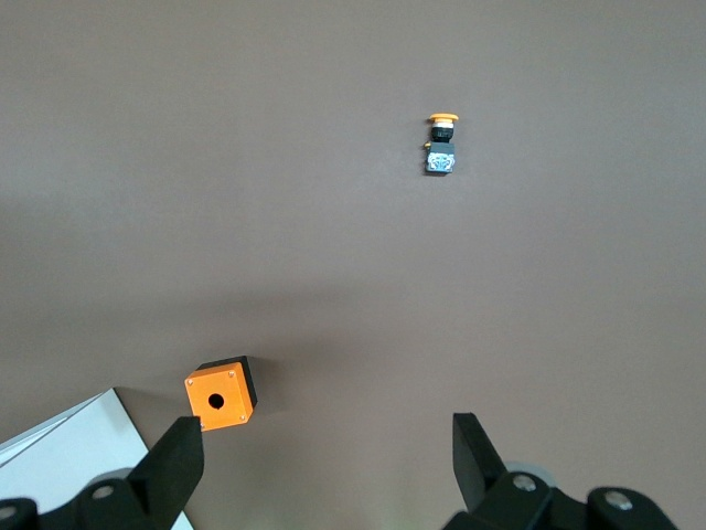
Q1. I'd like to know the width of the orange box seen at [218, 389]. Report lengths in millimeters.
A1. 87 mm.

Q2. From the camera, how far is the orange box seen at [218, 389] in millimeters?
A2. 578 mm.

